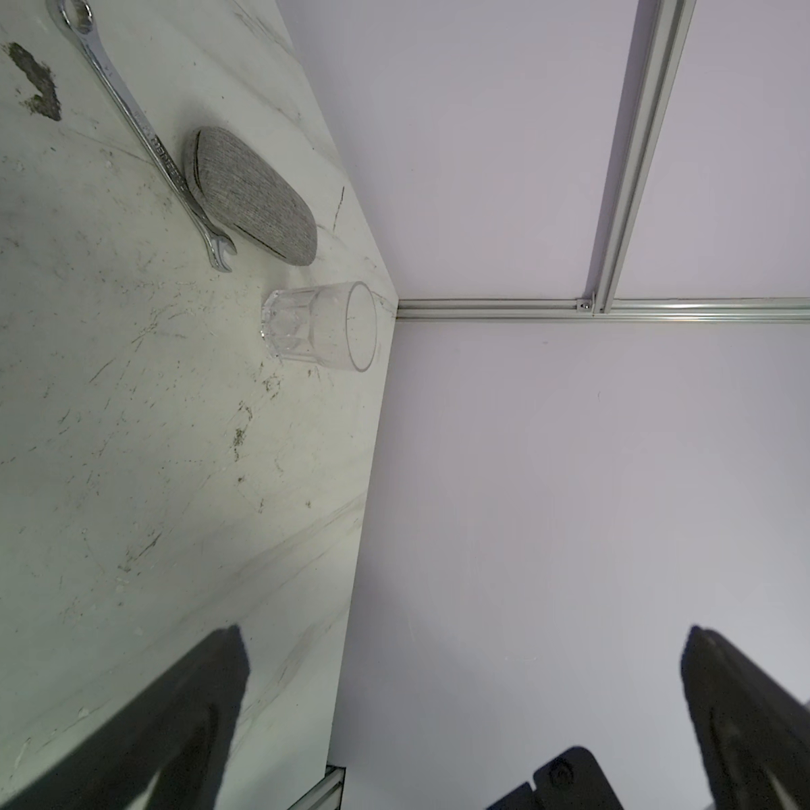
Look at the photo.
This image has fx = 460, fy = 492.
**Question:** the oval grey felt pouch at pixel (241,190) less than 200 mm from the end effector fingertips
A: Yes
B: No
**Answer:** B

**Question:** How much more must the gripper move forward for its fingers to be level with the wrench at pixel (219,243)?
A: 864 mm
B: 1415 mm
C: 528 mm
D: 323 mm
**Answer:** D

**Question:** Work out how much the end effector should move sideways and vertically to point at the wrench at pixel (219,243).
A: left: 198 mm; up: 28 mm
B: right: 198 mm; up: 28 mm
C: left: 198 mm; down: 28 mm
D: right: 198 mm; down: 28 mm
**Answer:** A

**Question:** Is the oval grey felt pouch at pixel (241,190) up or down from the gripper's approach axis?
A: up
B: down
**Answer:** A

